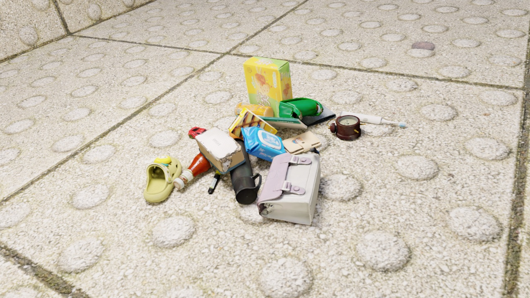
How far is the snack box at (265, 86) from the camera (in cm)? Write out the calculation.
Edges: (274, 58), (274, 117)
Physical size parallel to the image plane: about 20.9 cm
Size in pixels = 117 - 58 = 59 px
Focal length: about 380 px
Depth = focal length * physical size / size in pixels = 380 * 20.9 / 59 = 134.6 cm
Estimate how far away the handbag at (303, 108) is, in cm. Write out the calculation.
Edges: (278, 108), (323, 108)
Physical size parallel to the image plane: about 15.1 cm
Size in pixels = 323 - 278 = 45 px
Depth = focal length * physical size / size in pixels = 380 * 15.1 / 45 = 127.5 cm
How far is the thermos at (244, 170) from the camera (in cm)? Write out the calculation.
Edges: (236, 140), (253, 201)
Physical size parallel to the image plane: about 18.6 cm
Size in pixels = sqrt((253 - 236)^2 + (201 - 140)^2) = 63 px
Depth = focal length * physical size / size in pixels = 380 * 18.6 / 63 = 112.2 cm
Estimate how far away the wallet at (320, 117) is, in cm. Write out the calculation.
Edges: (305, 124), (330, 110)
Physical size parallel to the image plane: about 10.5 cm
Size in pixels = sqrt((330 - 305)^2 + (124 - 110)^2) = 29 px
Depth = focal length * physical size / size in pixels = 380 * 10.5 / 29 = 137.6 cm
